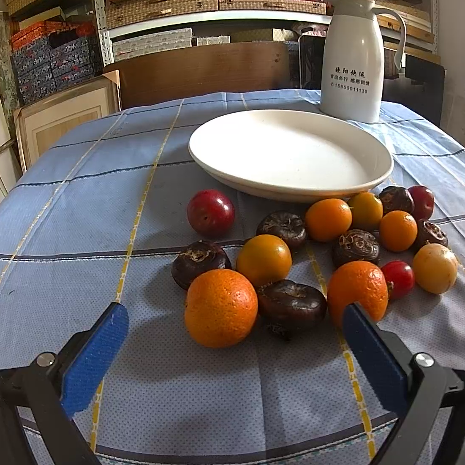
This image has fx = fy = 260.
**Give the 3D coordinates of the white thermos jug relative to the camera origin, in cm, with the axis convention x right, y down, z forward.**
(23.8, -28.3, 43.3)

